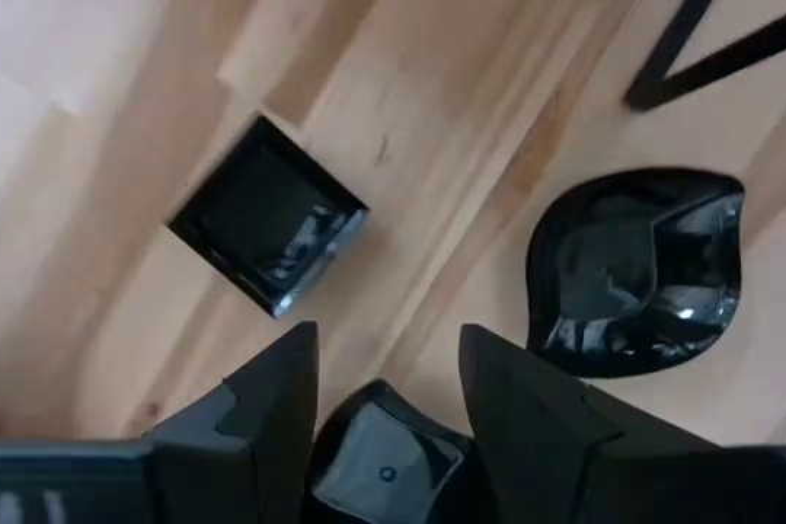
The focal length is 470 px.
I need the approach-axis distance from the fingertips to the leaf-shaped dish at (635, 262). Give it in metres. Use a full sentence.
In the pointing direction, the distance still to close between the jaws and the leaf-shaped dish at (635, 262) is 0.10 m.
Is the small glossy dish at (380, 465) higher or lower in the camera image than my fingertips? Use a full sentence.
In the camera image, the small glossy dish at (380, 465) appears lower than the fingertips.
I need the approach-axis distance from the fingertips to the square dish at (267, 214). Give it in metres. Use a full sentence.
In the pointing direction, the distance still to close between the jaws and the square dish at (267, 214) is 0.11 m.
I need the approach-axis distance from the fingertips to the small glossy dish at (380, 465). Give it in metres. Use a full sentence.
In the pointing direction, the distance still to close between the jaws and the small glossy dish at (380, 465) is 0.06 m.
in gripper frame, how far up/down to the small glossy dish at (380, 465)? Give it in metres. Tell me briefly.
Move the gripper 0.09 m down.
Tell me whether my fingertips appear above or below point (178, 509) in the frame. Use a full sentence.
In the frame, the fingertips are above point (178, 509).
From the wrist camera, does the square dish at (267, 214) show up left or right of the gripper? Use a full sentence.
In the photo, the square dish at (267, 214) is found to the left of the gripper.
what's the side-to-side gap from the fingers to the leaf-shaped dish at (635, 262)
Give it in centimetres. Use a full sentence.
Laterally, the leaf-shaped dish at (635, 262) lies away from the gripper tips by 11 cm right.
